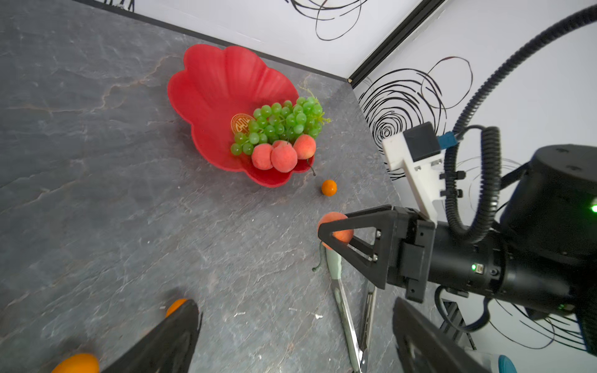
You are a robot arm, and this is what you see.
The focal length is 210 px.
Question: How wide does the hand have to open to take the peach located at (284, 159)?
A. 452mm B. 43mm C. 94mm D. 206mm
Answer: B. 43mm

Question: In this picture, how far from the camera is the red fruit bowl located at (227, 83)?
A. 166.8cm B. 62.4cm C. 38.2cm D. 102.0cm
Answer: C. 38.2cm

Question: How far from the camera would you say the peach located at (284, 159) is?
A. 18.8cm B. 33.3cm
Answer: B. 33.3cm

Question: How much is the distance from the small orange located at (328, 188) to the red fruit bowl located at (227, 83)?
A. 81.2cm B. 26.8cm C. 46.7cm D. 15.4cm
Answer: B. 26.8cm

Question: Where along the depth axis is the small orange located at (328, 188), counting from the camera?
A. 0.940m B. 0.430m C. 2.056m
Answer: B. 0.430m

